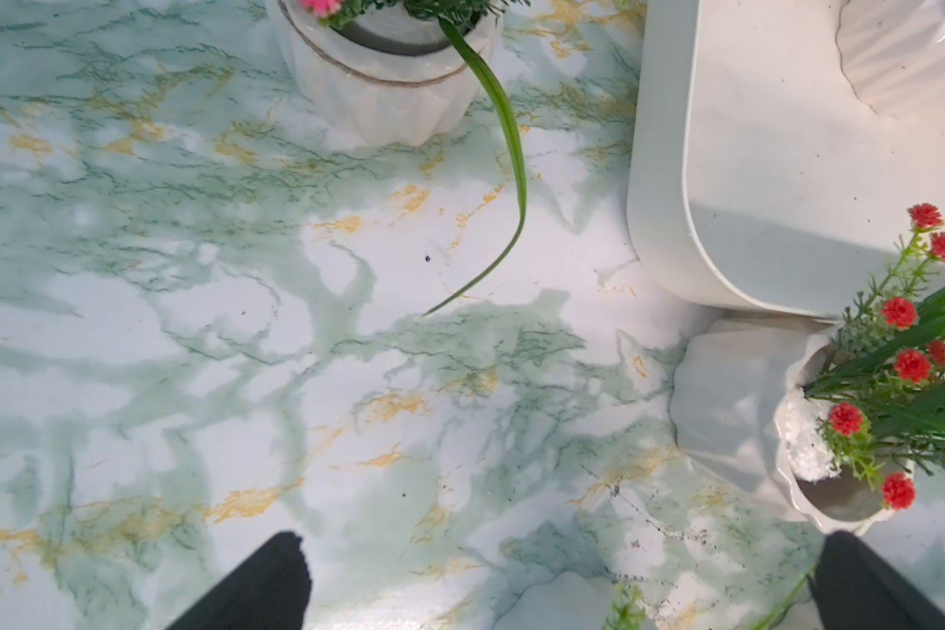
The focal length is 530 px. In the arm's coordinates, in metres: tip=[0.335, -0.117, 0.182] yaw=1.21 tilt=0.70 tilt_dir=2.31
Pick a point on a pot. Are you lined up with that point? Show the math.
Pot: pixel (382, 78)
Spot straight below the gripper: (423, 428)
Error right in the image ≈ -0.029 m
Error up in the image ≈ 0.125 m
Image right, in the arm's axes = (cos(yaw), sin(yaw)) = (cos(1.21), sin(1.21)) = (0.353, 0.936)
Image up, in the arm's axes = (-sin(yaw), cos(yaw)) = (-0.936, 0.353)
Move = error right * image right + error up * image up = -0.029 * (0.353, 0.936) + 0.125 * (-0.936, 0.353) = (-0.127, 0.017) m
Goal = tip + move = (0.335, -0.117) + (-0.127, 0.017) = (0.208, -0.100) m
Length of the move = sqrt((-0.127)^2 + 0.017^2) = 0.128 m
Lined up (within 0.02 m)? 0.128 >= 0.02, so no
